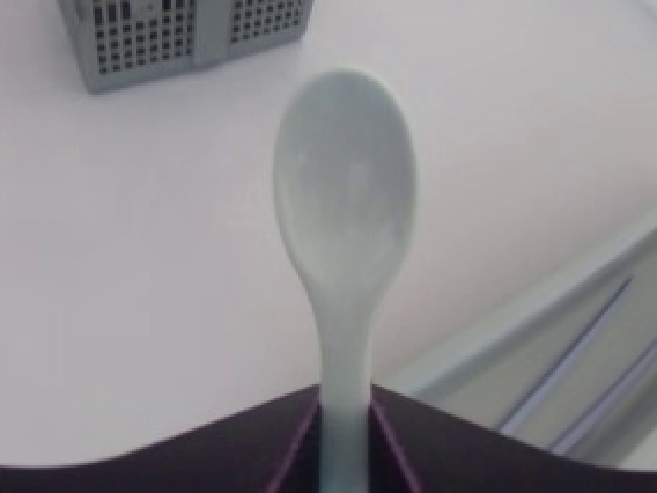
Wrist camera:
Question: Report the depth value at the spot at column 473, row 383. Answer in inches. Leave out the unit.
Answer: 8.9

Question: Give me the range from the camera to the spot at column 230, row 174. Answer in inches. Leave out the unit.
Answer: 10.2

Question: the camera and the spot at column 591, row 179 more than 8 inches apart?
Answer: Yes

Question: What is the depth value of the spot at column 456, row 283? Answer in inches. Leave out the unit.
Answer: 10.0

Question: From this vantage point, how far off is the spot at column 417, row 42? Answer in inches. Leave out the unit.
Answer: 13.8

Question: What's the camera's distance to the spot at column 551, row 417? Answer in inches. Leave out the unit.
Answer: 8.8

